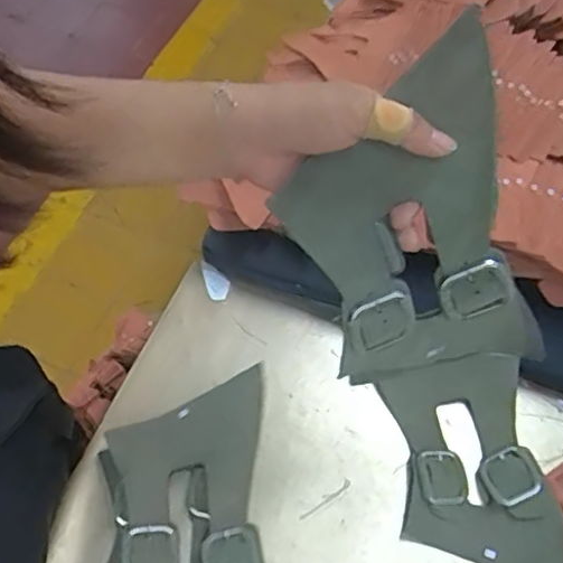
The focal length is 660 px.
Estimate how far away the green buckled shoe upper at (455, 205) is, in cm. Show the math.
Endpoints: (469, 8), (532, 357)
Real span ≈ 22.2 cm
Span in pixels = √((532 - 469)² + (357 - 8)²) = 355 px
Distance = focal length · real span / span in pixels = 660 · 22.2 / 355 = 41.3 cm
